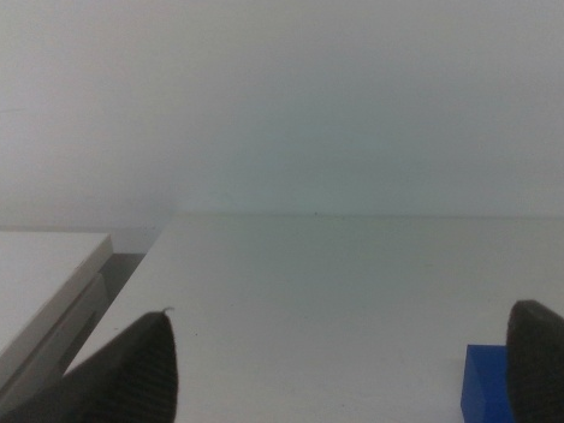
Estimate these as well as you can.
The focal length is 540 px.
Point to the blue cube, then give the depth in mm. Answer 'unknown' if you can't see it.
x=486, y=382, 328 mm
